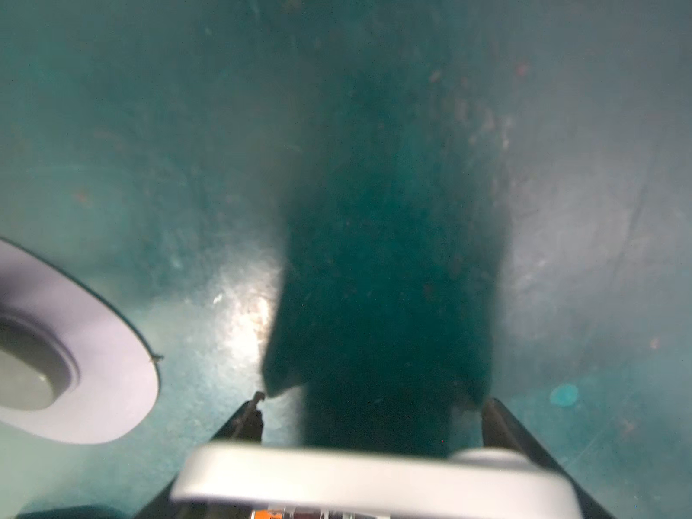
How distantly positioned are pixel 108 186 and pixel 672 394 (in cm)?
17.2

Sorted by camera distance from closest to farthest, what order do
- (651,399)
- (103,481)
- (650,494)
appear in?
(651,399), (650,494), (103,481)

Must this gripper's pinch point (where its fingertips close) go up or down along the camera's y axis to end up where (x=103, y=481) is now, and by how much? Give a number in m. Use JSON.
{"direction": "down", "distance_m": 0.044}

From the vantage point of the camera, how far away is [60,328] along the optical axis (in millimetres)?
97

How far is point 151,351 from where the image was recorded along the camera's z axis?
10.1 cm

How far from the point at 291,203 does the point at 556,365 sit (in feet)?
0.296

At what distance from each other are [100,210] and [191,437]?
0.285 ft

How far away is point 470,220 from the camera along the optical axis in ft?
0.223

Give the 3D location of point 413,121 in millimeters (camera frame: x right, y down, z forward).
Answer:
(14, -27, 60)

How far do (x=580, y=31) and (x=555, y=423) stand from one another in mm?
109

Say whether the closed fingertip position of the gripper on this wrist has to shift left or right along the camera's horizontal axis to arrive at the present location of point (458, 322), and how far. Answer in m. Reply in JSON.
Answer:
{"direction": "right", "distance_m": 0.025}

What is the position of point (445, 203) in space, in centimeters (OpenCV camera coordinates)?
(2.4, -1.2, 6.7)

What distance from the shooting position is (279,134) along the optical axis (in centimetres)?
6.4

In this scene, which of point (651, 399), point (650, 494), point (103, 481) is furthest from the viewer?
point (103, 481)

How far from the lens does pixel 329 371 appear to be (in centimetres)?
9.7

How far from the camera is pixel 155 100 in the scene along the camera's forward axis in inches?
2.53

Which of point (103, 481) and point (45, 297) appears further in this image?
point (103, 481)

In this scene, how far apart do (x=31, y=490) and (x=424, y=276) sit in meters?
0.202

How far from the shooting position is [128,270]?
0.282 ft

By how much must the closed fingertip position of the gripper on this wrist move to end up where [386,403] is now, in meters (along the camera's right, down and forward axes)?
(0.007, -0.001, 0.005)

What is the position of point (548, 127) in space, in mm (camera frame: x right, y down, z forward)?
(42, -26, 57)

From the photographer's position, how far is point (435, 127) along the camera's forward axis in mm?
60

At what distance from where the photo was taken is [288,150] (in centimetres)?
6.6

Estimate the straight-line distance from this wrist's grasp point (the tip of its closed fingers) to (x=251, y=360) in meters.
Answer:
0.041

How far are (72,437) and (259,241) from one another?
119 mm

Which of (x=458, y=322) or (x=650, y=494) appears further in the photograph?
(x=650, y=494)

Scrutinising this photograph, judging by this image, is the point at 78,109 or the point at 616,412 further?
the point at 616,412
